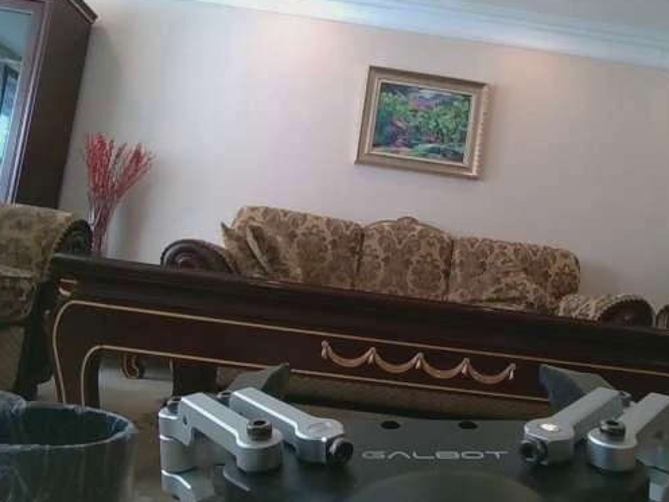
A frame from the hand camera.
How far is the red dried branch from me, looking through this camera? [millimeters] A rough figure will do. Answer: 3180 mm
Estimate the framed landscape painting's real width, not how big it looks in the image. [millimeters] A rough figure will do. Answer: 778 mm
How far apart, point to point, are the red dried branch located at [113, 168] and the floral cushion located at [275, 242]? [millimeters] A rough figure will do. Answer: 1368 mm
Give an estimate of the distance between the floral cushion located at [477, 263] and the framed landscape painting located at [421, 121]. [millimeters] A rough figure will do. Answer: 1036 mm
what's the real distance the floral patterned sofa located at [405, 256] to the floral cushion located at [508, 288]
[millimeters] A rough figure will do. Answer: 606 mm
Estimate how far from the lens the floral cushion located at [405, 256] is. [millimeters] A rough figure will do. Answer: 3049 mm
